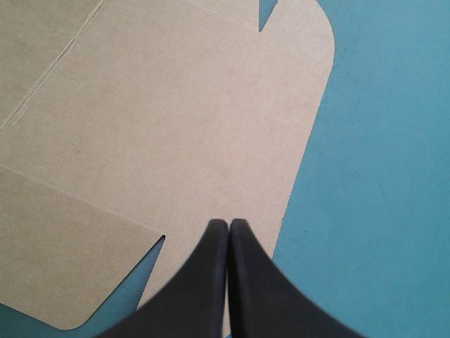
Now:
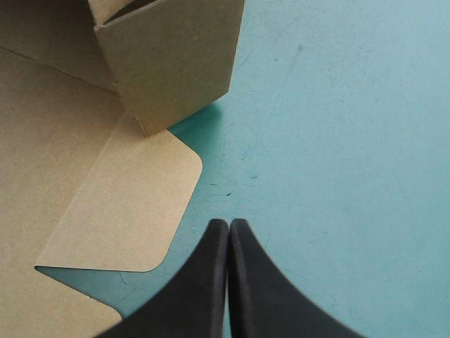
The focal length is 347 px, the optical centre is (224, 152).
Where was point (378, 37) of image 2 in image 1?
[362, 39]
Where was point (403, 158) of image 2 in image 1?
[382, 158]
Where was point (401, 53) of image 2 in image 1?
[383, 55]
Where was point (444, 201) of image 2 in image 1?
[420, 202]
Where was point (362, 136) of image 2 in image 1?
[344, 137]
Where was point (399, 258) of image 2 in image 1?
[376, 256]
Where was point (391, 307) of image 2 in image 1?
[368, 304]
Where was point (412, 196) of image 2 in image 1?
[390, 196]
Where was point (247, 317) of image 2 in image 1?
on the gripper
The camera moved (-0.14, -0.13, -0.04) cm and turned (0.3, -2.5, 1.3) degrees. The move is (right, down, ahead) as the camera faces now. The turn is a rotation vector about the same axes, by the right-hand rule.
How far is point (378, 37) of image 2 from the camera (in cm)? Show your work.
Match in image 1: (362, 39)
Lens distortion: small
With the camera's turn undone = (362, 39) rotated by (-0.3, 2.5, -1.3) degrees = (377, 36)
Shift in x = 377 − 378 = -1 px, too small to triangulate
Depth by eye ≈ 45.4 cm
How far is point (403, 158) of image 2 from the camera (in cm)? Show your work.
Match in image 1: (382, 158)
Lens distortion: small
With the camera's turn undone = (382, 158) rotated by (-0.3, 2.5, -1.3) degrees = (401, 156)
Shift in x = 401 − 403 = -2 px, too small to triangulate
Depth by eye ≈ 38.7 cm
